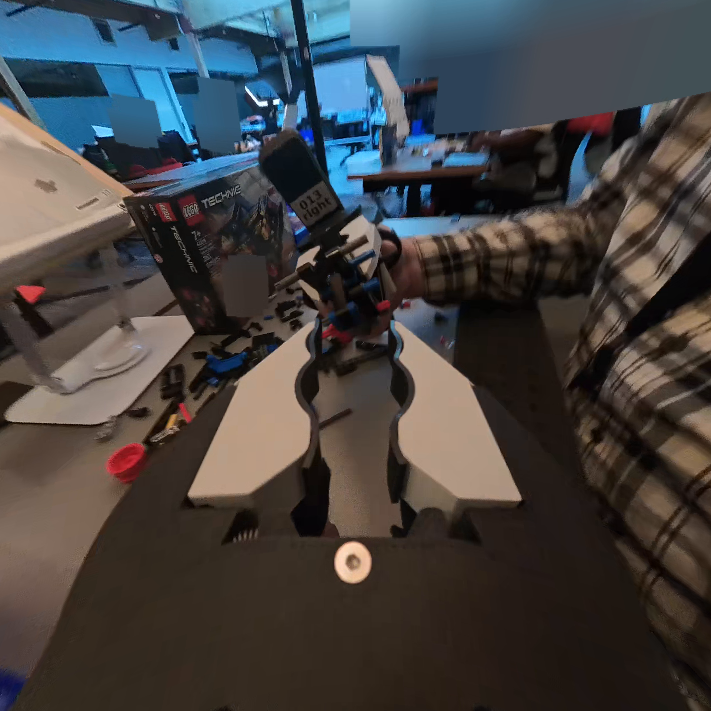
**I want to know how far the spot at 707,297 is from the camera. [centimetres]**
18.6 cm.

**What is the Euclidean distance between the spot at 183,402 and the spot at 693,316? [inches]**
17.9 in.

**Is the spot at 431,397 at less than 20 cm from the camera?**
Yes.

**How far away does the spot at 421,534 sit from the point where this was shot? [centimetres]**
5.6 cm.

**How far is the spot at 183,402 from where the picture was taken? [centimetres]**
35.1 cm.

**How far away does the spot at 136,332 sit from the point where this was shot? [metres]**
0.480 m.

